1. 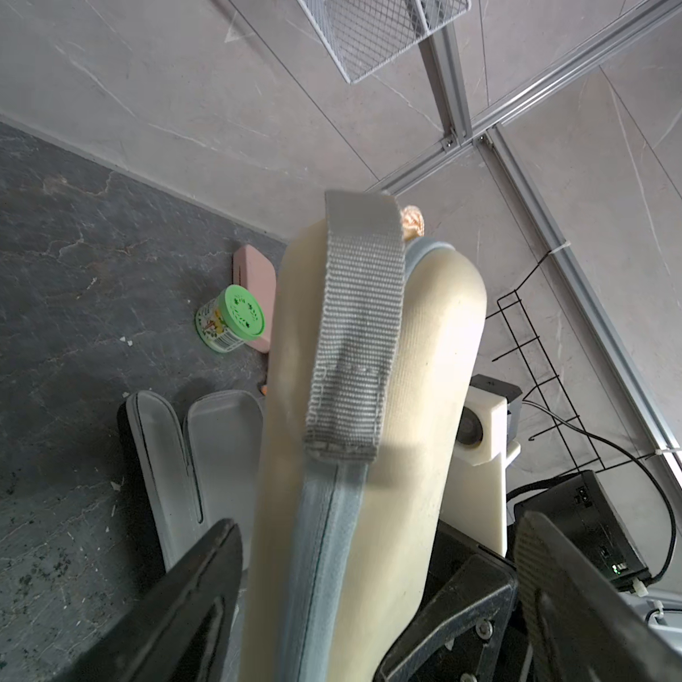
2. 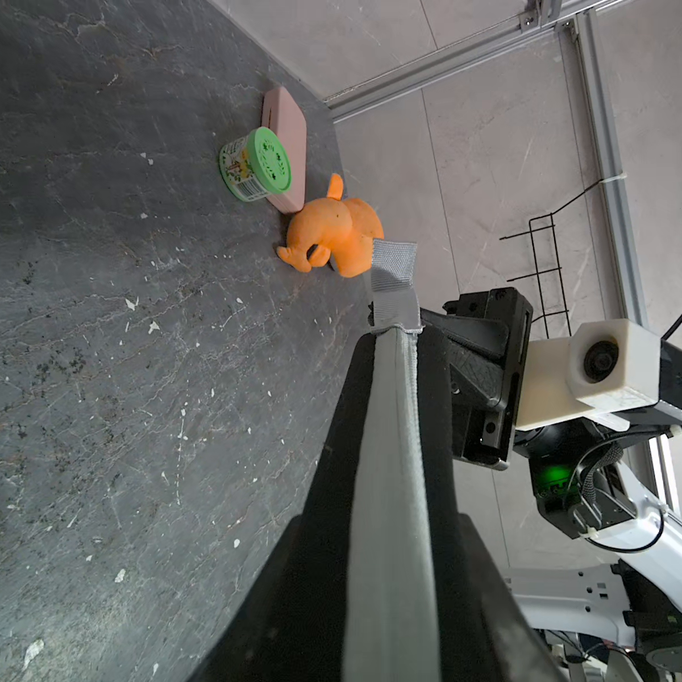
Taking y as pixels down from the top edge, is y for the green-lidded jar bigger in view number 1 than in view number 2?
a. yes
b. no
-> a.
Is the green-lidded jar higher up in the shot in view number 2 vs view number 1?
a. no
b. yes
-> b.
